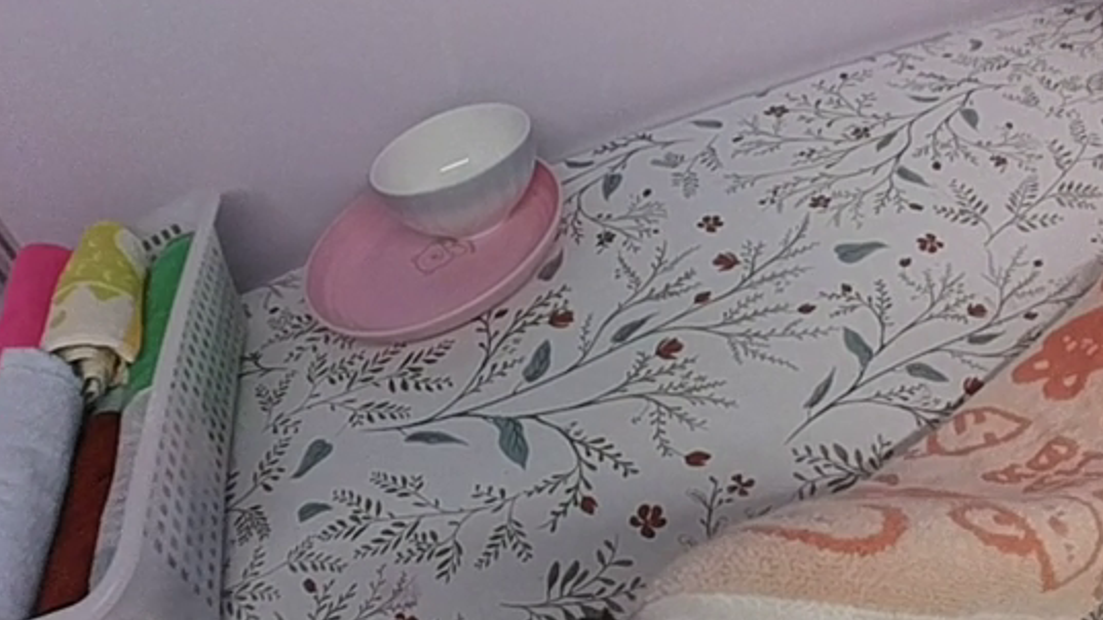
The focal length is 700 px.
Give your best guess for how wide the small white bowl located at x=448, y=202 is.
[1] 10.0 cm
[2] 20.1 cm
[1]
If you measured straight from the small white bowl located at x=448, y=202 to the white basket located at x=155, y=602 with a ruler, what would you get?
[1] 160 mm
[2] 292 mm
[2]
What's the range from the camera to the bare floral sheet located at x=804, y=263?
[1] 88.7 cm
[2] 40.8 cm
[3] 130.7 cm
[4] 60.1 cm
[2]
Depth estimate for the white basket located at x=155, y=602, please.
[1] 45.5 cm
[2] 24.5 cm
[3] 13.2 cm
[2]
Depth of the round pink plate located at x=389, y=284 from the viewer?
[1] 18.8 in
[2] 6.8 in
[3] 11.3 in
[1]
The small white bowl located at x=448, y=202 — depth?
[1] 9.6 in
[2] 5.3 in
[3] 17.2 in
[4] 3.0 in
[3]
